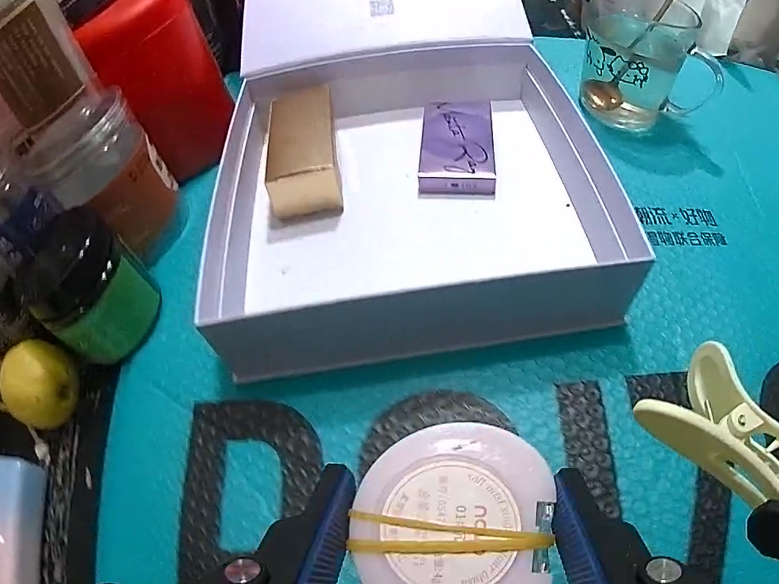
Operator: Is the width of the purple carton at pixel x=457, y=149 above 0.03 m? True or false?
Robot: true
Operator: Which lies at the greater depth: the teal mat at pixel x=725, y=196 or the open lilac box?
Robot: The teal mat is further.
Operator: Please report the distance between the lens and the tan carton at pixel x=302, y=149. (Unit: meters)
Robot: 0.273 m.
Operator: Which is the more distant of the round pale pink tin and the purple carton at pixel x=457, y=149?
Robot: The purple carton, by depth.
